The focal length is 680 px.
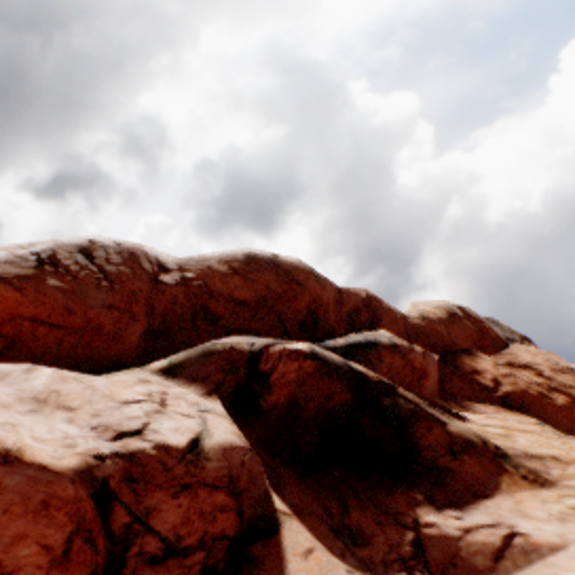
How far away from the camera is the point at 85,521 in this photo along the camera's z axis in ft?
44.6

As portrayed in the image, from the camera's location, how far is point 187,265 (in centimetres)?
2775

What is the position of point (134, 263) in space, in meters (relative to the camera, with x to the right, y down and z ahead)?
(-6.11, -0.85, 26.78)

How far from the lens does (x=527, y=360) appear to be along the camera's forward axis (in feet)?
117

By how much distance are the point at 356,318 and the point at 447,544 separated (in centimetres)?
1369

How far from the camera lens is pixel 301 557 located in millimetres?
14681

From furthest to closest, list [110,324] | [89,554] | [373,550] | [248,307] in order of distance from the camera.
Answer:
[248,307]
[110,324]
[373,550]
[89,554]

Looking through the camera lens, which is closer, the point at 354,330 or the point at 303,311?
the point at 303,311

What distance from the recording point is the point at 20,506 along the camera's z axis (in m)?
12.7

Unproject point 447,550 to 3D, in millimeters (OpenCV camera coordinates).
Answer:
(4138, 6874, 17227)

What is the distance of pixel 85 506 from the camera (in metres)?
13.7

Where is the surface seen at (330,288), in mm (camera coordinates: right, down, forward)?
(1675, 239, 29244)

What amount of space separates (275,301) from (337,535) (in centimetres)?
1229

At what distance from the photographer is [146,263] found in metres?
27.2

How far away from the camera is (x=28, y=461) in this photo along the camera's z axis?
13.3m

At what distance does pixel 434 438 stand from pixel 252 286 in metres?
9.48

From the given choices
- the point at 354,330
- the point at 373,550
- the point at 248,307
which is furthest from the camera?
the point at 354,330

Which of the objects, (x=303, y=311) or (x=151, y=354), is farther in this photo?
(x=303, y=311)

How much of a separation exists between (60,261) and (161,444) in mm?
11426

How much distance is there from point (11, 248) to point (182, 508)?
48.6 feet

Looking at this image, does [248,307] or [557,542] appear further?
[248,307]

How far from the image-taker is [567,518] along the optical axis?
19.1 meters

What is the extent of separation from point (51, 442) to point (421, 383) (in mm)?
16687
